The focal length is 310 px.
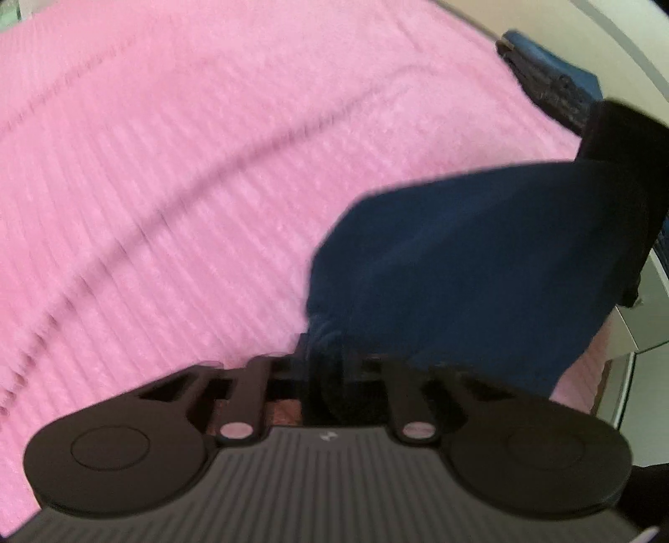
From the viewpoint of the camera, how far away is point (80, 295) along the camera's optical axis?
0.143 m

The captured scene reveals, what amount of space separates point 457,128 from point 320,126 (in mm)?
157

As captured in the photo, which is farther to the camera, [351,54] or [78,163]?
[351,54]

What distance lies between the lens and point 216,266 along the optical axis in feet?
0.564

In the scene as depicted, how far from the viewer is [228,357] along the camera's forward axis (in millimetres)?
152

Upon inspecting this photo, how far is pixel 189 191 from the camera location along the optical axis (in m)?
0.188

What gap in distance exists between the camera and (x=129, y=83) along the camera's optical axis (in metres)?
0.224

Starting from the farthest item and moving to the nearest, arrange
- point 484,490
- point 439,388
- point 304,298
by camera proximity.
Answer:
point 304,298, point 439,388, point 484,490

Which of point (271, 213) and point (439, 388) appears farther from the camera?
point (271, 213)

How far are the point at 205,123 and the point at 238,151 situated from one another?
4.4cm

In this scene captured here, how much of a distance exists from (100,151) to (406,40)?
443 millimetres

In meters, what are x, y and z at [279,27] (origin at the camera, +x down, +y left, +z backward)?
(-0.310, 0.063, -0.316)

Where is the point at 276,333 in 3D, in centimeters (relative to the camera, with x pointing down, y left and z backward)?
(3.8, 2.7, -16.3)

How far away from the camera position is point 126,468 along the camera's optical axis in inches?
1.56

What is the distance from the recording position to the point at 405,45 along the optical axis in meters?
0.366

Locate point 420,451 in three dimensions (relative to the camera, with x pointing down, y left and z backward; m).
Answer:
(0.038, -0.019, -0.052)

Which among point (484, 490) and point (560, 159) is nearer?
point (484, 490)

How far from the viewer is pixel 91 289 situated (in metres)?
0.147

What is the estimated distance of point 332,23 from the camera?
353 mm

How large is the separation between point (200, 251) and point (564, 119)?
25.30 inches

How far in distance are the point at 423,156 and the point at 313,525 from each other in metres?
0.269

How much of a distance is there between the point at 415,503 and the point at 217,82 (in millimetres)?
315

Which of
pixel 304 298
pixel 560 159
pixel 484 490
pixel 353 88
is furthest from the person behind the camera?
pixel 560 159
